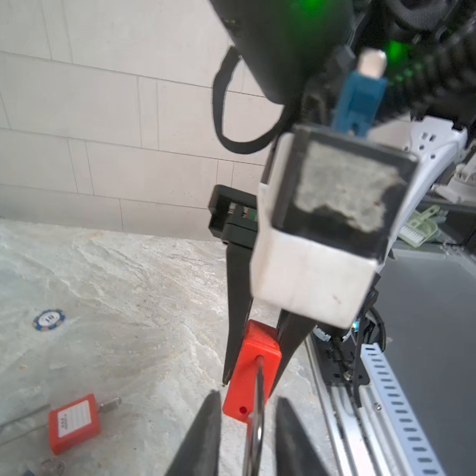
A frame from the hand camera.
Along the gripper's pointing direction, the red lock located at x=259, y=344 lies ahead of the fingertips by 4 cm.
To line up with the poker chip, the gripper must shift left.
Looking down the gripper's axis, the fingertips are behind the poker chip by 27 cm.
